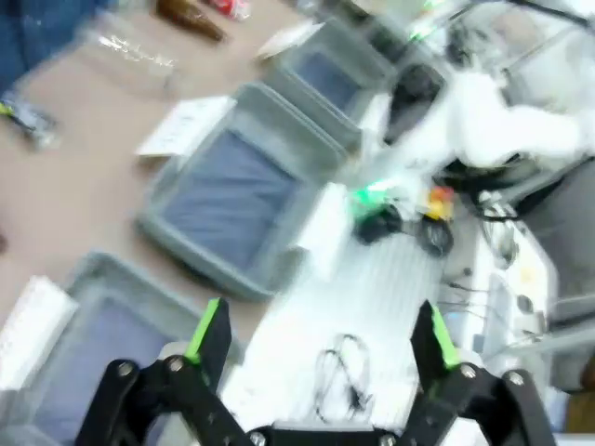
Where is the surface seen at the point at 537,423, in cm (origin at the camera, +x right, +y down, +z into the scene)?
(6.7, 5.2, 6.9)

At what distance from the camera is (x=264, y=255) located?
20.87 inches

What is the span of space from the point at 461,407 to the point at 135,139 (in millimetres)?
586

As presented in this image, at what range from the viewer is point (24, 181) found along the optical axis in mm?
382

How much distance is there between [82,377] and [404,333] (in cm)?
55.6

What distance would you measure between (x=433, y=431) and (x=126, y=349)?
41.8cm

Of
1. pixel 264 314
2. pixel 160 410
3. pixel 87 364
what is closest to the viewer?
pixel 160 410

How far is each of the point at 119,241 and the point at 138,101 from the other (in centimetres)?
28.5

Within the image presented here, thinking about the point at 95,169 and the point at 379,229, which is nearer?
the point at 95,169

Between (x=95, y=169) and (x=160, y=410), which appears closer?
(x=160, y=410)

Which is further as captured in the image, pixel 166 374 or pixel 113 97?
pixel 113 97

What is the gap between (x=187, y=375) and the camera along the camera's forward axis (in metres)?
0.10

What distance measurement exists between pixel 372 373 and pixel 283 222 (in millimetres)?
306

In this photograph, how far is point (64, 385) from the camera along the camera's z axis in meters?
0.32

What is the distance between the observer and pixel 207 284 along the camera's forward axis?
1.563 ft

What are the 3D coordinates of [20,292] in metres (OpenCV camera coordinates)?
(-0.379, 0.069, 0.331)

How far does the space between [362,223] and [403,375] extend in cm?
30.7

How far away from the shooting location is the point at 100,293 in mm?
385

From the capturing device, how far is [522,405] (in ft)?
0.25

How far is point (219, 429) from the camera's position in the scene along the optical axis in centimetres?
7.5

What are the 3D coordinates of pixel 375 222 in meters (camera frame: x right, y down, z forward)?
(0.137, -0.035, 0.638)

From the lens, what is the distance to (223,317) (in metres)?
0.14

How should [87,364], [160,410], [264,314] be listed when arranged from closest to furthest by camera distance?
[160,410] < [87,364] < [264,314]
